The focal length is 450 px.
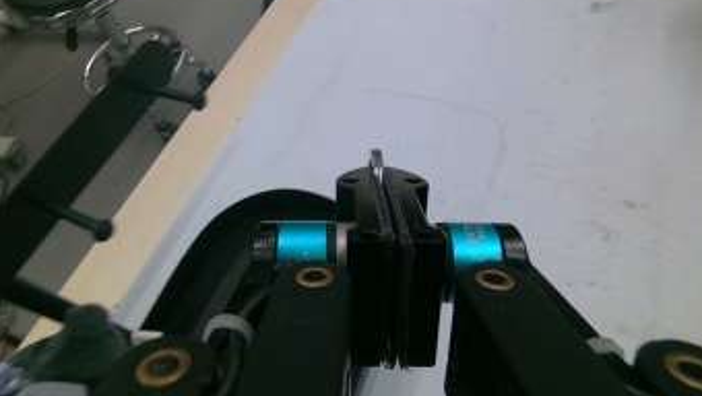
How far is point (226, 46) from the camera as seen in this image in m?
1.47

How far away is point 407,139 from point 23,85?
1.66 meters

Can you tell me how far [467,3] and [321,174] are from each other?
25.4 cm

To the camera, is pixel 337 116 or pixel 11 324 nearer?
pixel 337 116

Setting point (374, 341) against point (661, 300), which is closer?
point (374, 341)

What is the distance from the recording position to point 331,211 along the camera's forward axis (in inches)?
13.81

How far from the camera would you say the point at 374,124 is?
41.0cm

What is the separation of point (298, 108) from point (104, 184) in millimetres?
1048

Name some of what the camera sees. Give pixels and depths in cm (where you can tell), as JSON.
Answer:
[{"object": "thin metal ring", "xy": [376, 157]}, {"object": "plush", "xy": [73, 333], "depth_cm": 18.6}]

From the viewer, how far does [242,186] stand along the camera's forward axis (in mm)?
393

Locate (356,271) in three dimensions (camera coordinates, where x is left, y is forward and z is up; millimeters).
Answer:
(-1, 84, -14)

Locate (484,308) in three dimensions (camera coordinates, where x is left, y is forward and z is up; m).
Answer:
(-0.019, 0.065, -0.016)

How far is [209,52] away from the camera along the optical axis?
1.47 m

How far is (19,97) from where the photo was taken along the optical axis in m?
1.47

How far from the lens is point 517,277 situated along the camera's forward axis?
0.07 metres

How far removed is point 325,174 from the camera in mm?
389

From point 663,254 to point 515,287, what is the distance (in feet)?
1.04

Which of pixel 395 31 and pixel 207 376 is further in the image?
pixel 395 31
